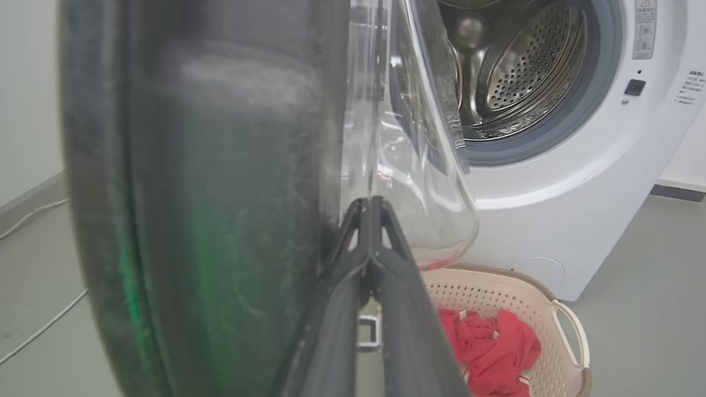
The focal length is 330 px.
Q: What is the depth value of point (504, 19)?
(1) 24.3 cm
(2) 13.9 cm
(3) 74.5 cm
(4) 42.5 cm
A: 3
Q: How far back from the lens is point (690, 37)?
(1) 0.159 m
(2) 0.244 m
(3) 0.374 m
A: 3
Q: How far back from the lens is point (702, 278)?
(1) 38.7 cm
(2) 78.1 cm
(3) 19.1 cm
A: 2
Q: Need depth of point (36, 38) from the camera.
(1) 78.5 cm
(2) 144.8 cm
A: 1
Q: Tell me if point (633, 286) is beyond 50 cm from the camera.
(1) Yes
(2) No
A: 1
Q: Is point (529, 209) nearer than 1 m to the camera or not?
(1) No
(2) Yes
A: 2
